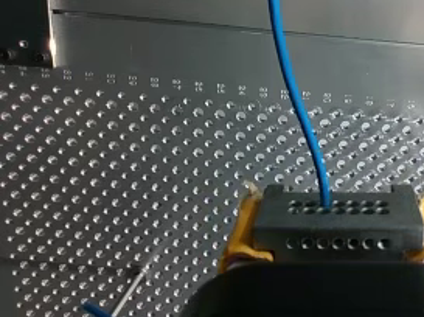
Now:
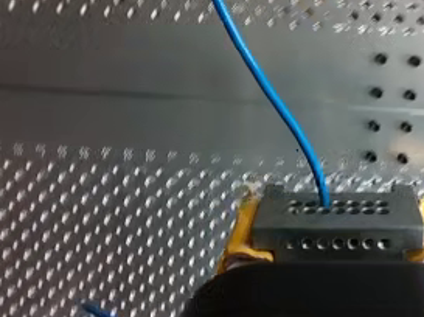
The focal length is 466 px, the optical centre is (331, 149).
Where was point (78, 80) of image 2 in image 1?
[222, 14]
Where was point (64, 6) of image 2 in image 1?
out of view
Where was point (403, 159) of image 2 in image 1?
out of view
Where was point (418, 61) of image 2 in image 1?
out of view
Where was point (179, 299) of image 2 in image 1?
hidden
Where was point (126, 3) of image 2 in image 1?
out of view
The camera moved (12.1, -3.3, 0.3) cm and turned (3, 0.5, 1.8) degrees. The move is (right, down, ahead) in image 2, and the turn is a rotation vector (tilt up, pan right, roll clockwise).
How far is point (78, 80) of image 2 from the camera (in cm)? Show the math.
Match in image 1: (222, 14)
Lens distortion: small
Corrected for the turn = (222, 14) rotated by (-3, -0.5, -1.8) degrees = (215, 43)
Parallax in x = 215 - 78 = 137 px
Pixels from centre = 215 - 331 = -116 px
Depth = (focal length · move right - pixels from centre · move ahead) / parallax = (466 · 12.1 - (-116) · 0.3) / 137 = (5638.6 - (-34.8)) / 137 = 5673.4 / 137 = 41.4 cm
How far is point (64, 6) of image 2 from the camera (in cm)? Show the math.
Match in image 1: out of view, so can't triangulate
Depth ≈ 40.0 cm
